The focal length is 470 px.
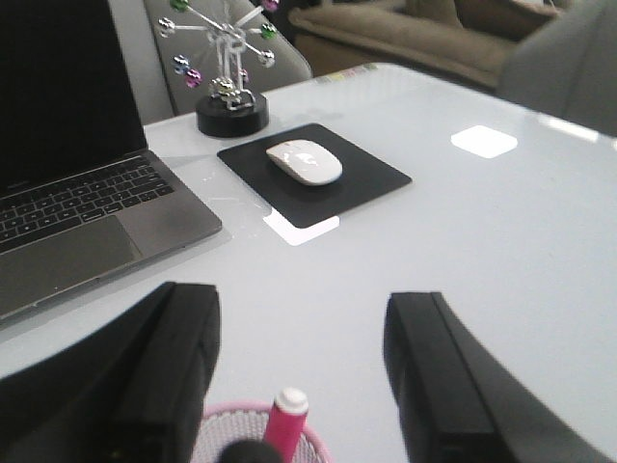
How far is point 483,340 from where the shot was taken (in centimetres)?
37.2

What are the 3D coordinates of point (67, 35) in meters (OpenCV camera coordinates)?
(-0.266, -0.193, 0.526)

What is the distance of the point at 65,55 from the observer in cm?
53.1

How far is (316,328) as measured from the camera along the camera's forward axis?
38.5cm

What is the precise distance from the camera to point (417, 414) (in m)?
0.08

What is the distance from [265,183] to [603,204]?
37.4cm

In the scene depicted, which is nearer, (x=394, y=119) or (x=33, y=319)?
(x=33, y=319)

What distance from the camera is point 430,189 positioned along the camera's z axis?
548mm

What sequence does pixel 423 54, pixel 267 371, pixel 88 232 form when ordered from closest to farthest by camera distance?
pixel 267 371, pixel 88 232, pixel 423 54

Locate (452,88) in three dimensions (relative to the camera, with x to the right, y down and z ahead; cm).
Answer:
(24.2, -20.5, 80.1)

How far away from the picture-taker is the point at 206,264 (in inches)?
17.79

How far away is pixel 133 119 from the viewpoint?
59.8 cm

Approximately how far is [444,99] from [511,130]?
134 mm

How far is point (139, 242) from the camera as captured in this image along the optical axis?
1.527 feet

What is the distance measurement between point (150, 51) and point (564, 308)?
797 millimetres

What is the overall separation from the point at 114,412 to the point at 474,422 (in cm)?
5.6

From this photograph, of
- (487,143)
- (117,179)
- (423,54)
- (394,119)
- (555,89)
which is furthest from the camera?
(423,54)

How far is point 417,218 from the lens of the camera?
1.653 ft

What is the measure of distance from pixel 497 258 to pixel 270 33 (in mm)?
437

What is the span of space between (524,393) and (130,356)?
0.07 m

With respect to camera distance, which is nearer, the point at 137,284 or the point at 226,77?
the point at 137,284

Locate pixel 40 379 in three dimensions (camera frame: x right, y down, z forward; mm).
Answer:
(-41, 26, 73)

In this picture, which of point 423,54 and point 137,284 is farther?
point 423,54
